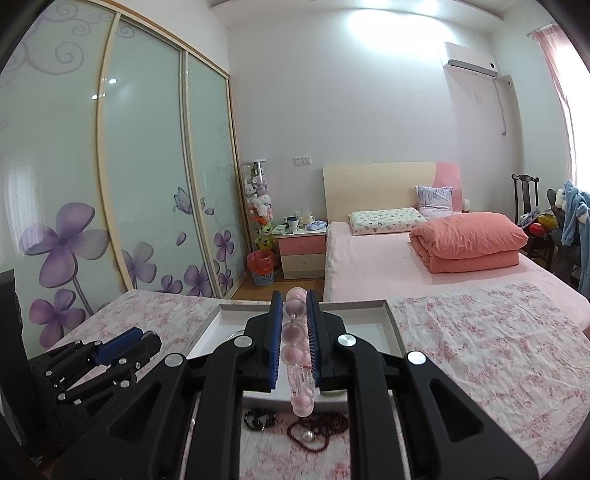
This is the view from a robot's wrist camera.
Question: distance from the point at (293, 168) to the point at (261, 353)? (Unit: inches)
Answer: 90.2 inches

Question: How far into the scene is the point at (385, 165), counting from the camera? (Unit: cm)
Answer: 201.6 centimetres

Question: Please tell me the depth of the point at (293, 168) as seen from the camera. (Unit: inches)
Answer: 88.0 inches

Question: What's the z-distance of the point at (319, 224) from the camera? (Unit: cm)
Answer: 215.0 centimetres

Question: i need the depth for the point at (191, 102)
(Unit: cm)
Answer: 143.1 centimetres

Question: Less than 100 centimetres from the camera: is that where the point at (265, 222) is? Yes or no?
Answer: No

